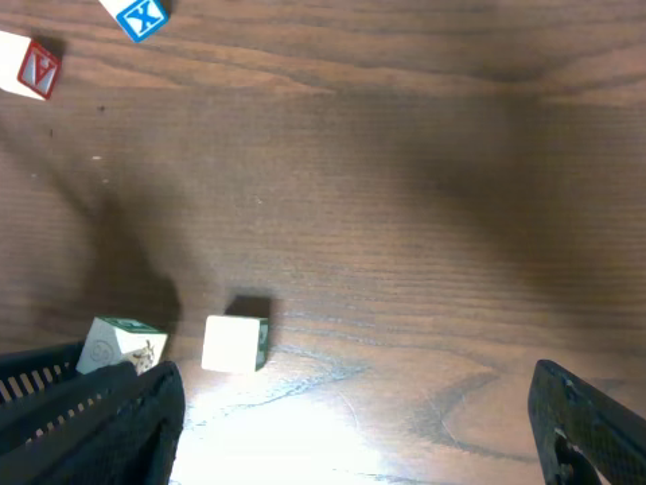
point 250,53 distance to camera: 30.8 centimeters
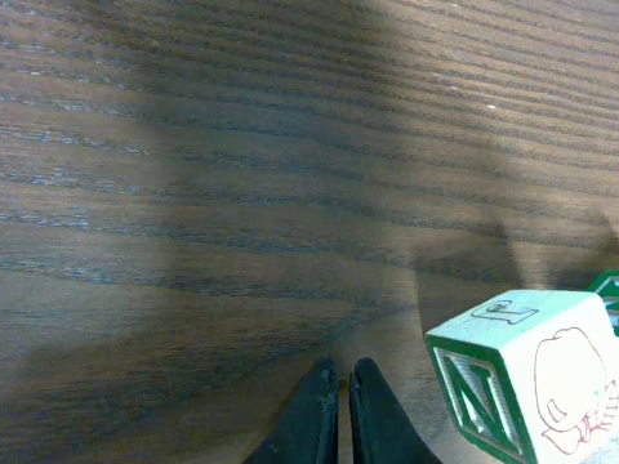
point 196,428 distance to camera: 9.0 centimeters
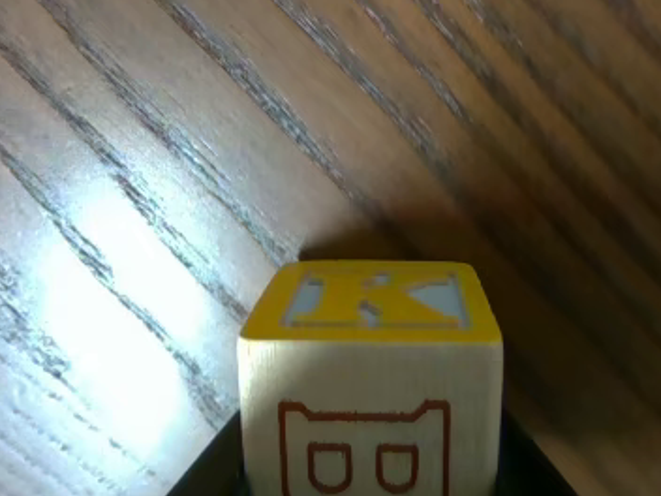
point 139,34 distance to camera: 9.3 centimeters
